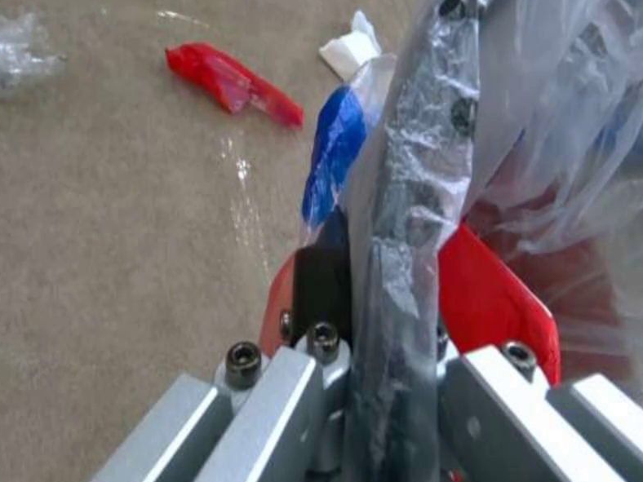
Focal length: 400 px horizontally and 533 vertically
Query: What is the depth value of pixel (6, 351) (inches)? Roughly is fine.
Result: 15 in
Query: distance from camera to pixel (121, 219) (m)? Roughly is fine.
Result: 0.48 m
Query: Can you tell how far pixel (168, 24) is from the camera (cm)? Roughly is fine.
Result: 63 cm
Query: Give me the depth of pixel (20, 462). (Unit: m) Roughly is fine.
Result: 0.35 m
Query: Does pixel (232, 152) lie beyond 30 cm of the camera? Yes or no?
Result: yes
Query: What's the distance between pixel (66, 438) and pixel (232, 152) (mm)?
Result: 349 mm
